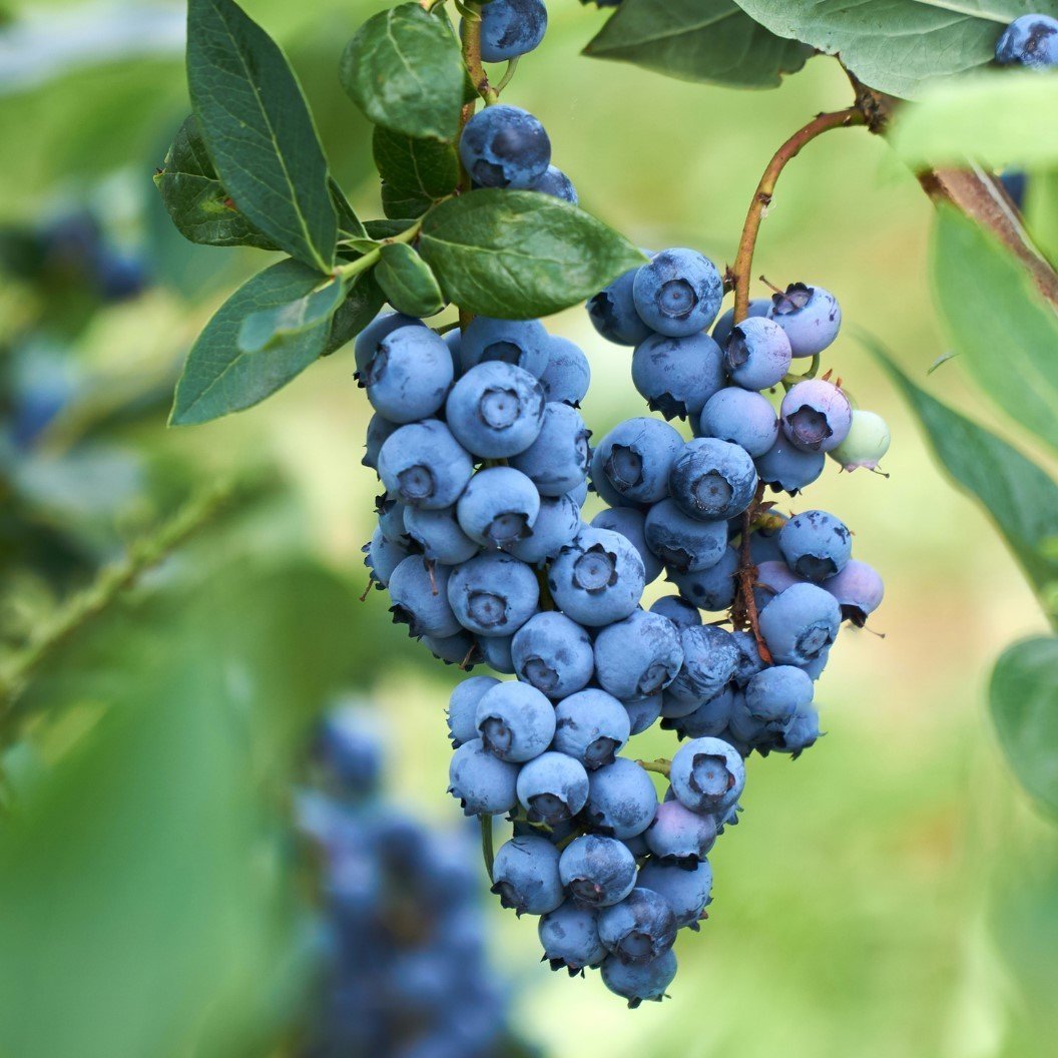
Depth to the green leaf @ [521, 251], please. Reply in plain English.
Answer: Maybe 296mm.
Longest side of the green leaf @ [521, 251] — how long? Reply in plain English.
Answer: 34mm or so.
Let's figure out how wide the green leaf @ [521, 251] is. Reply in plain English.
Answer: My estimate is 19mm.
